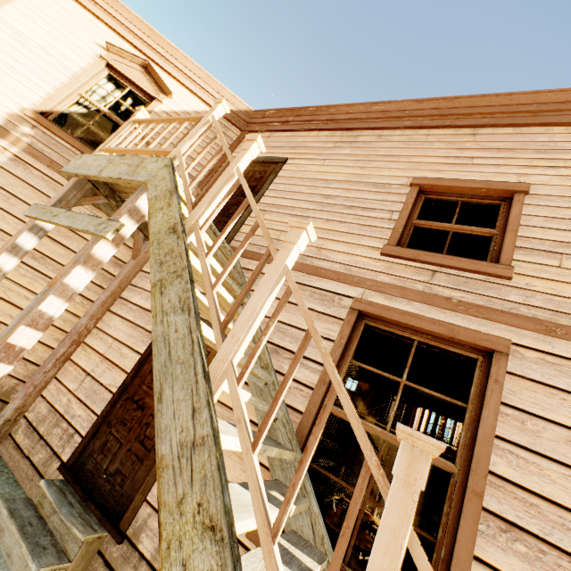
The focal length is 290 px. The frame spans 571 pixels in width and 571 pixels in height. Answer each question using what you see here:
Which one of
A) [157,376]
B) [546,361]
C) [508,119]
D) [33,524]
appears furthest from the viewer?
[508,119]

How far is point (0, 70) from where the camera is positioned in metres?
4.70

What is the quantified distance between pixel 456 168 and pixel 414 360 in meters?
2.68

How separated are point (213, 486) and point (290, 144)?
216 inches

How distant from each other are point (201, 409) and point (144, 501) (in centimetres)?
228

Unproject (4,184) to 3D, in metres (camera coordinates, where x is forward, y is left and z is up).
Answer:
(4.40, 4.34, 1.56)

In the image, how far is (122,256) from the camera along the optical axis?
15.8 feet

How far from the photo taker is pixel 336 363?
289 cm

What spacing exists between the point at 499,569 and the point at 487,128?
4.84 metres

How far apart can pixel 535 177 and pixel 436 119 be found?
1739 mm

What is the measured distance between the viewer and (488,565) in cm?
189

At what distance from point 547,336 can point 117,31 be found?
327 inches

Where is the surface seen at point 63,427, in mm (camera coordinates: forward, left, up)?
(3516, 2730, -1752)

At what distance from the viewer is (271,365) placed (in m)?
2.93

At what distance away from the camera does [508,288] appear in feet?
9.14

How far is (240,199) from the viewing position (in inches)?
194

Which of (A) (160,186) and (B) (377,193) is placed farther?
(B) (377,193)

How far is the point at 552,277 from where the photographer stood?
8.91 ft

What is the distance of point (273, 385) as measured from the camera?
2812 mm

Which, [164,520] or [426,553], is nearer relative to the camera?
[164,520]

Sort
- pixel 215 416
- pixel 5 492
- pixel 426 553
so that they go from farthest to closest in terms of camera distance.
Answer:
pixel 5 492
pixel 426 553
pixel 215 416

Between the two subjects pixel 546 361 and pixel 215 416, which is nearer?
pixel 215 416

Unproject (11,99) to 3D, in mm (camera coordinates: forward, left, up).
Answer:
(4672, 4489, 3044)
